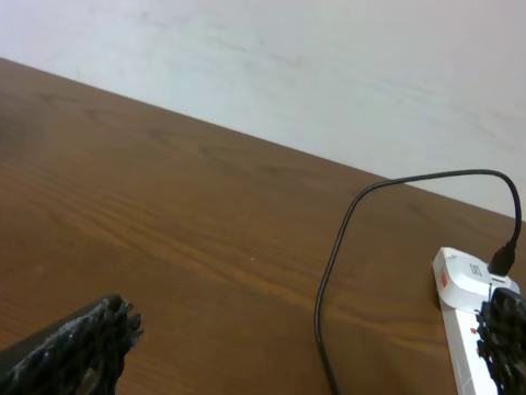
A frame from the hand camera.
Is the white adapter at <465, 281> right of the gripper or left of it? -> Right
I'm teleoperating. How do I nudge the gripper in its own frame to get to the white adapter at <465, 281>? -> 15.0 cm to the right, then 13.6 cm down, then 19.3 cm forward
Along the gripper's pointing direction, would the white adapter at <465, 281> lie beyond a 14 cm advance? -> Yes
